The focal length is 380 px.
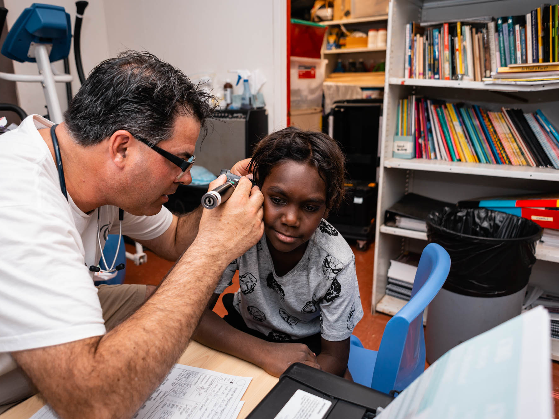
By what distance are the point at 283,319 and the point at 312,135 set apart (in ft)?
1.81

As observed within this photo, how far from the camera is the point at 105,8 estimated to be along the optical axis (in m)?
3.45

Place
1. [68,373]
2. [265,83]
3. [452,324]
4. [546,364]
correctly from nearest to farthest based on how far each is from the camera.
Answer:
[546,364], [68,373], [452,324], [265,83]

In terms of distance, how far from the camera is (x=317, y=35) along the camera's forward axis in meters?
3.49

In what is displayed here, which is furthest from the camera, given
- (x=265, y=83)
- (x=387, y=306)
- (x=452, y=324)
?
(x=265, y=83)

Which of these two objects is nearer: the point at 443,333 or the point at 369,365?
the point at 369,365

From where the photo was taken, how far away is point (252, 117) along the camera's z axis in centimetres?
283

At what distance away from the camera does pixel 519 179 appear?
224cm

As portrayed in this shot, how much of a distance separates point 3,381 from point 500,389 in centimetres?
103

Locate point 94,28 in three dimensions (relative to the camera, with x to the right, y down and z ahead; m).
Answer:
(-1.65, -1.62, 3.41)

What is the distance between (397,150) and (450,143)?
0.95ft

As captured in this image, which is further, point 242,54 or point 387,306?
point 242,54

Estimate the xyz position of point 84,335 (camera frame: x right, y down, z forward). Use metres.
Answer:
(-0.33, 0.21, 0.64)

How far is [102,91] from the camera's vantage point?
931mm

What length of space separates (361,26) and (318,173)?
4.01 m

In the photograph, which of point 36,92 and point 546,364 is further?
point 36,92

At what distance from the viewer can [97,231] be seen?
3.85ft

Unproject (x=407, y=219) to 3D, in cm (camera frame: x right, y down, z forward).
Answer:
(74, 6, 223)

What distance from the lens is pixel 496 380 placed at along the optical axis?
33 centimetres

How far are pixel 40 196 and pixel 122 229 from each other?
0.62m

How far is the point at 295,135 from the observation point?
1.10 meters

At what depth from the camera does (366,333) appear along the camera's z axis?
2.16m

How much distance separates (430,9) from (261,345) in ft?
7.50
